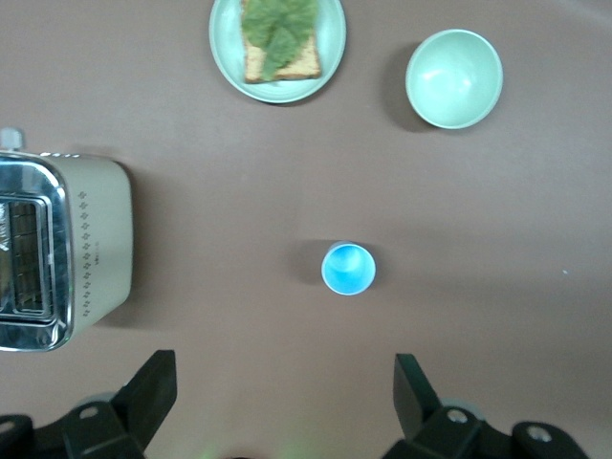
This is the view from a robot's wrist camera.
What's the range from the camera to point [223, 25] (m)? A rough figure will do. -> 0.56 m
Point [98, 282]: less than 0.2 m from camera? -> nope
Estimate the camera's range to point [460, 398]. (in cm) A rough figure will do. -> 67 cm
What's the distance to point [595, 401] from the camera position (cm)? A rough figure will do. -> 67 cm
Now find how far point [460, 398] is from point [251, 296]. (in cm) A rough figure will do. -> 42 cm
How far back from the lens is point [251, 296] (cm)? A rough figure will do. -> 64 cm
